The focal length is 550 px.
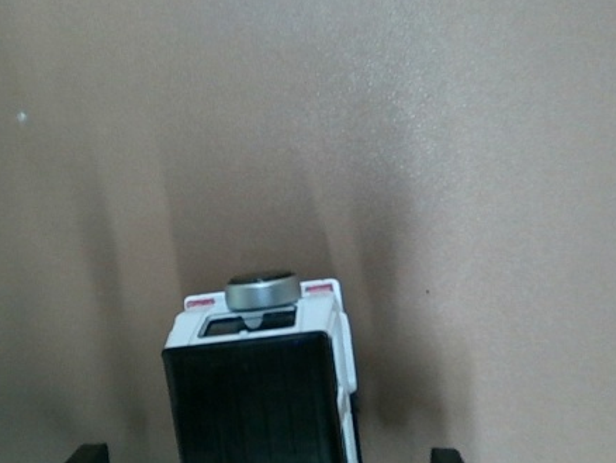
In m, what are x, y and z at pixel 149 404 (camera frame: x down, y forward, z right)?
(0.061, 0.189, -0.056)

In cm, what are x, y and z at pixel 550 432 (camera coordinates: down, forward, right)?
(7.0, 18.5, 8.5)

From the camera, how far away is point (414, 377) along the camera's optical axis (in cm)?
18.5

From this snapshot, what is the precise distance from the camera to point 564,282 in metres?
0.18

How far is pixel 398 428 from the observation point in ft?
0.61

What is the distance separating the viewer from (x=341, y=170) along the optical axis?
7.14 inches

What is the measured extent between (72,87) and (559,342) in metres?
0.18

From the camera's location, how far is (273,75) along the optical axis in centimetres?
18.0

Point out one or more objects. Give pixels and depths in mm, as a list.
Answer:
- round grey spare wheel (262,290): 148 mm

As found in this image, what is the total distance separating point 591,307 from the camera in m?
0.18

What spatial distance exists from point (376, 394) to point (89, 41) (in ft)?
0.50

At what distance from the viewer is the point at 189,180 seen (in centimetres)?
18.3

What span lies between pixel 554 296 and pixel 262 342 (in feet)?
0.35

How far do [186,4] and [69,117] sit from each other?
0.05 meters

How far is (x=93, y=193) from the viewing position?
0.18 meters
